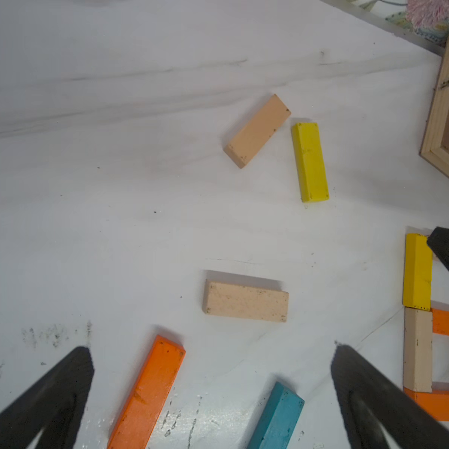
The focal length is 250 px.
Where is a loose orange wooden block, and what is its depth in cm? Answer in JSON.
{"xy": [147, 392], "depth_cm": 21.7}
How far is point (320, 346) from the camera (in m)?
0.28
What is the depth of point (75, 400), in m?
0.09
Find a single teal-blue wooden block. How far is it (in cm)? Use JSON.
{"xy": [278, 417], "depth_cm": 24.5}
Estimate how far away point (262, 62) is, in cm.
30.7
